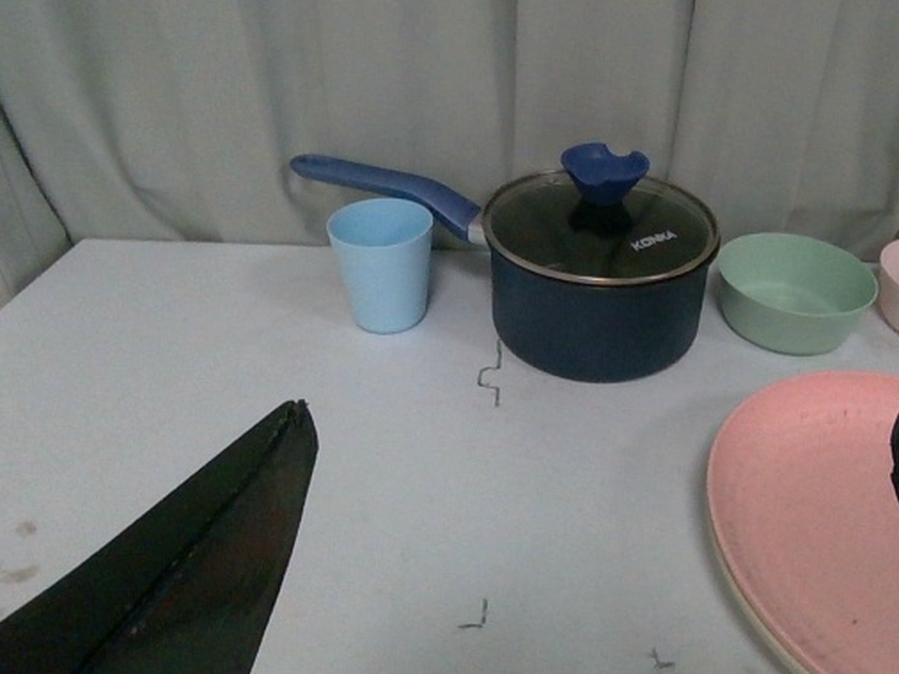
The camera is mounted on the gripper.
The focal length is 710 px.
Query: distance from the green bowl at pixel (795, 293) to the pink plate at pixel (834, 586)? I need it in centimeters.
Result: 29.1 centimeters
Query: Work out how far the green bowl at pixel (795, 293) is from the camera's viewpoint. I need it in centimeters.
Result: 60.4 centimeters
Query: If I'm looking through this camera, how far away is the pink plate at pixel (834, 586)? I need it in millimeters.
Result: 357 millimeters
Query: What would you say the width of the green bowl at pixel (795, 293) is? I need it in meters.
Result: 0.119 meters
